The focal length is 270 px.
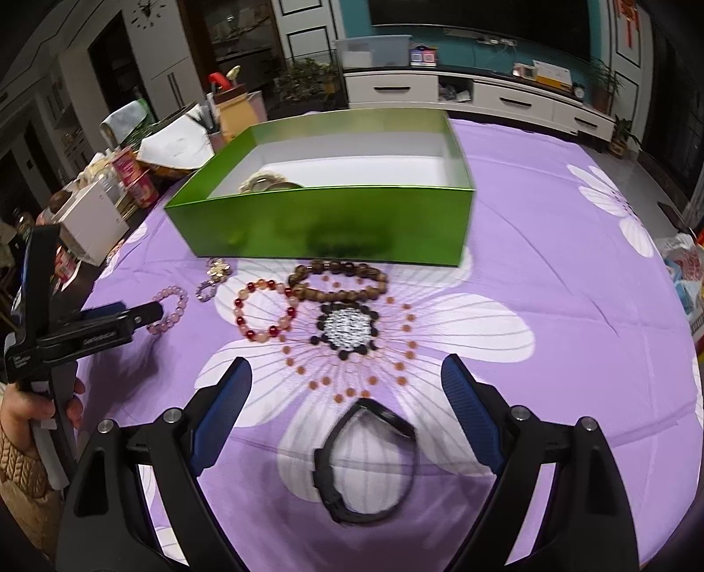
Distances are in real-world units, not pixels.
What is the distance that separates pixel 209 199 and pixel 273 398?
0.542 feet

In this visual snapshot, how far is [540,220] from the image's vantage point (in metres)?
0.23

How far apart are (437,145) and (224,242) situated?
28.7 centimetres

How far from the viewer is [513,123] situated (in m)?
1.35

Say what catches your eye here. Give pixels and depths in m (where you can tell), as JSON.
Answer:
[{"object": "brown wooden-bead bracelet", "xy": [338, 282]}, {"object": "gold-and-silver charm ring", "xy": [214, 277]}, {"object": "black strap-like wristband", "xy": [365, 462], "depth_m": 0.133}, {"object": "open green cardboard box", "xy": [335, 224], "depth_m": 0.200}, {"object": "purple flower-printed cloth", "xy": [550, 246], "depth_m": 0.209}, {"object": "red-and-peach bead bracelet", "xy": [264, 312]}]

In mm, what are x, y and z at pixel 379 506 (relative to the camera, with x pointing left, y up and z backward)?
(-17, -124, -115)

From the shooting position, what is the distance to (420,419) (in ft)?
0.47

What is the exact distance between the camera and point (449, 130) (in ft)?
0.79

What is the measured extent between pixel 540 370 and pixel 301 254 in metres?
0.21

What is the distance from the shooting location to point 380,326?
0.19m

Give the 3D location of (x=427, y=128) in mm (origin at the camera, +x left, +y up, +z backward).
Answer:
(-101, 203, -296)

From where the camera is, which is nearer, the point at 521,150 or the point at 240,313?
the point at 240,313

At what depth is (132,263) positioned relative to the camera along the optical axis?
0.961 ft

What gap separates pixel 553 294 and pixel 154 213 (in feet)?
1.84

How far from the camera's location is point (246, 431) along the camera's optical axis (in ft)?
0.50

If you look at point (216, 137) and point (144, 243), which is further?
point (216, 137)

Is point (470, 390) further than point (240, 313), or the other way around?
point (240, 313)

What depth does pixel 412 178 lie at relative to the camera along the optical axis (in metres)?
0.30
